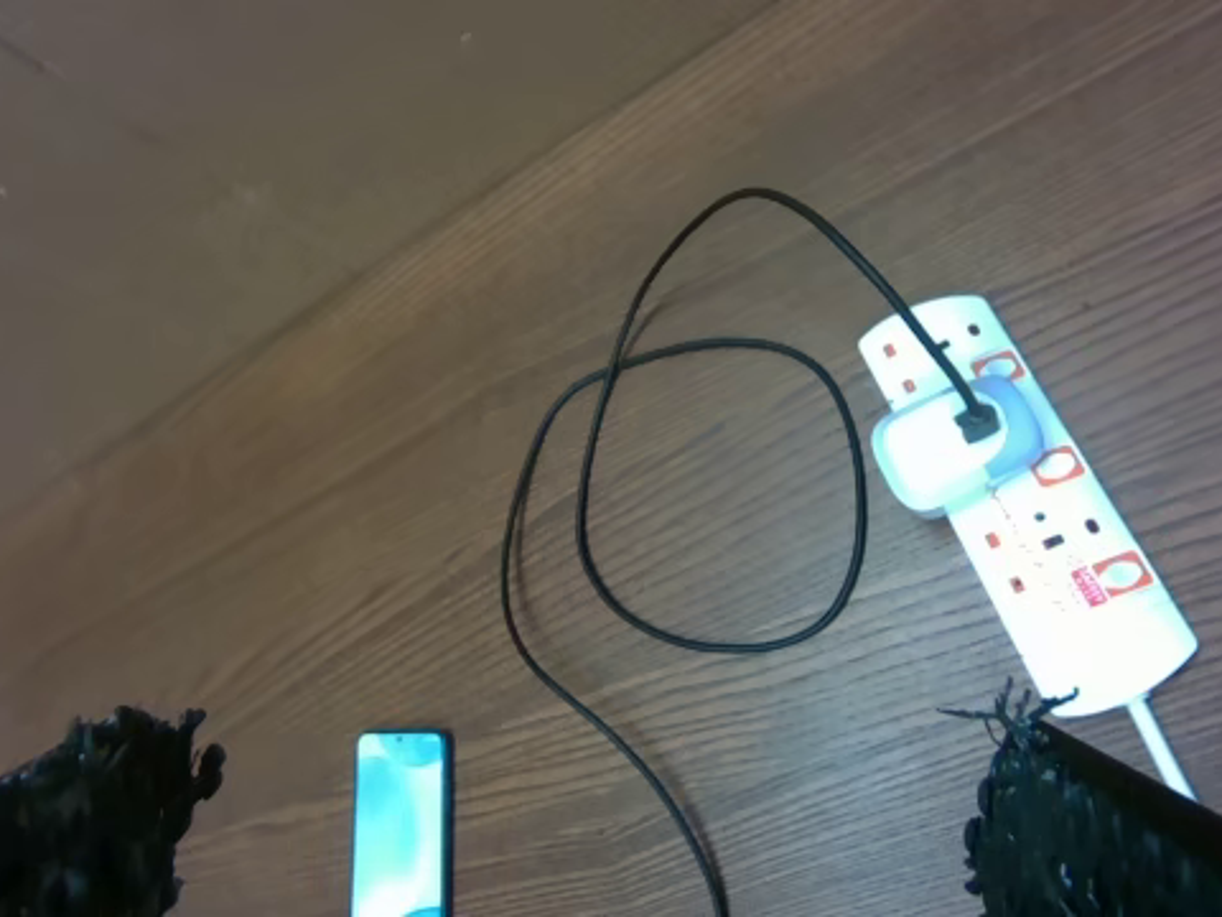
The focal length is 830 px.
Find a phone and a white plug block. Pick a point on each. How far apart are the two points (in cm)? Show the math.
Phone: pixel (403, 755), depth ≈ 53.2 cm
White plug block: pixel (1093, 620), depth ≈ 35.7 cm
Gap in the image plane ≈ 36.2 cm
Depth gap = 53.2 − 35.7 = 17.5 cm
Distance = √(gap in the image plane² + depth gap²) = √(36.2² + 17.5²) = 40.2 cm
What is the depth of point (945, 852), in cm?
38.6
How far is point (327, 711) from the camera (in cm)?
58.2
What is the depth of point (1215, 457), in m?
0.372
